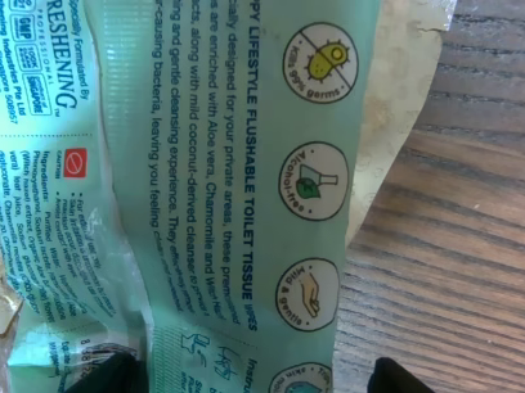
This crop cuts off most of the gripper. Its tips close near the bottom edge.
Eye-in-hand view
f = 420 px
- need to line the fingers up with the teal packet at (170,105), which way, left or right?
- Left
